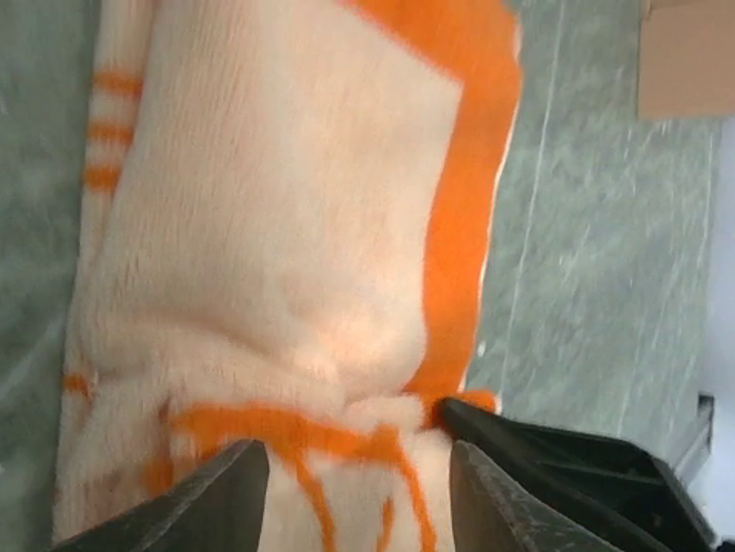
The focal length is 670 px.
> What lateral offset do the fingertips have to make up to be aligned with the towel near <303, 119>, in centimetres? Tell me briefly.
1.6 cm to the left, approximately.
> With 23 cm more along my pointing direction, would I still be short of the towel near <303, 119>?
No
